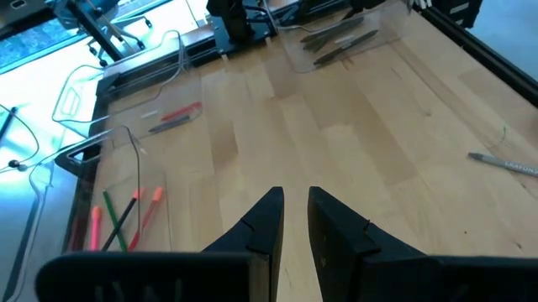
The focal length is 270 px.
**Question:** How far are the gripper fingertips from the grey crayon at pixel <508, 164>, in cm?
**Answer:** 36.8

